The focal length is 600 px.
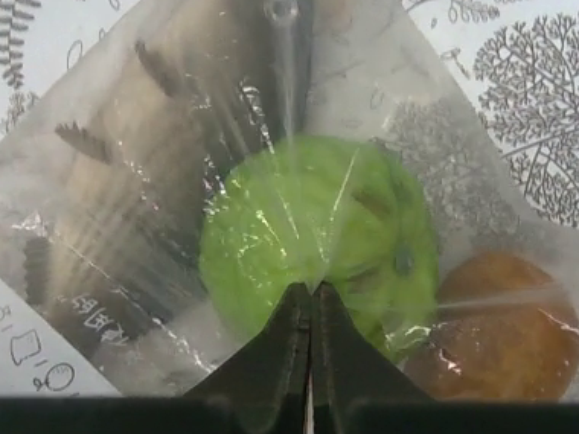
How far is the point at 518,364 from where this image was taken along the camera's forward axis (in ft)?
0.564

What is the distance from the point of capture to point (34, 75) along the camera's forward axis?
0.777 ft

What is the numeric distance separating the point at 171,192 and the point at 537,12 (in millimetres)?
137

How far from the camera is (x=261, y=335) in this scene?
107 mm

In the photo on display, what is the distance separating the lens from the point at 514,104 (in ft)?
0.656

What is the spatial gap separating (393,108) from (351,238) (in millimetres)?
69

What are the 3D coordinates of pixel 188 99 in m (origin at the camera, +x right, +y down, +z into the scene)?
(-0.035, -0.041, 0.211)

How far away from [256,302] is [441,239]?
0.081 m

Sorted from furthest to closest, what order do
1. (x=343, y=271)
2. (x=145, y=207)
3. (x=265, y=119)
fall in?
(x=145, y=207) > (x=265, y=119) > (x=343, y=271)

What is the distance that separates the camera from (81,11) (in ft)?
0.748

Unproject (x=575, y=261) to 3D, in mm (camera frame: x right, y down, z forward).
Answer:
(100, 15, 204)

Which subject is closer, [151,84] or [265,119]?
[265,119]

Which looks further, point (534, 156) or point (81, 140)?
point (81, 140)

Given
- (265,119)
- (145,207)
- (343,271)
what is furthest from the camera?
(145,207)

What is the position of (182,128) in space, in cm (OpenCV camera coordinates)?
(-3.7, -3.1, 21.1)

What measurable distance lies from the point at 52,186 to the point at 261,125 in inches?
3.86

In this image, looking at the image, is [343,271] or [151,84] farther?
[151,84]

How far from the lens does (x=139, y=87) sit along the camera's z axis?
22.2 cm

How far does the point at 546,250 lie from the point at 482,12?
0.085m

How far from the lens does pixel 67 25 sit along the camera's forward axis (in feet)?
0.755

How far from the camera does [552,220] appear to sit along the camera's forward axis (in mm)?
204

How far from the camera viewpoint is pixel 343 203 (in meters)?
0.161

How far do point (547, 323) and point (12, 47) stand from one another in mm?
219
